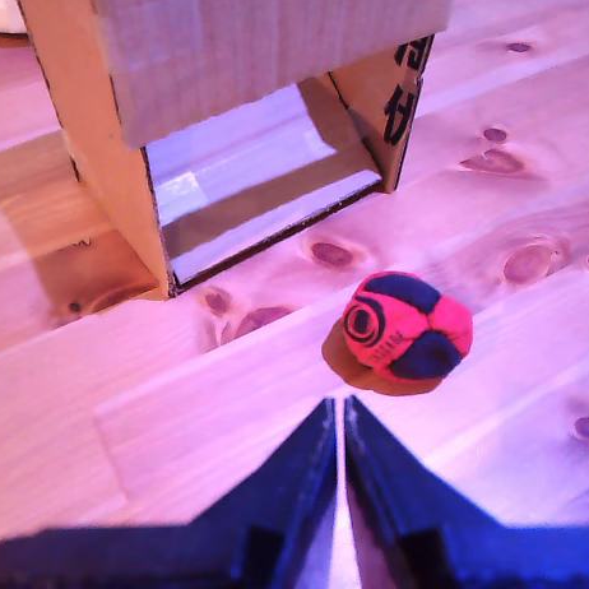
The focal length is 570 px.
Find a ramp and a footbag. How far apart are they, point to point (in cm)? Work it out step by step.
Ramp: pixel (249, 182), depth ≈ 31.0 cm
Footbag: pixel (407, 327), depth ≈ 24.2 cm
Gap across the image ≈ 10.4 cm
Depth gap = 31.0 - 24.2 = 6.8 cm
Straight-line distance = √(gap across the image² + depth gap²) = √(10.4² + 6.8²) = 12.4 cm
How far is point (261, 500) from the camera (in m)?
0.083
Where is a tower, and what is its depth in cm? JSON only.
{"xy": [222, 54], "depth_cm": 19.7}
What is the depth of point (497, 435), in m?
0.262
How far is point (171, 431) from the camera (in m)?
0.253
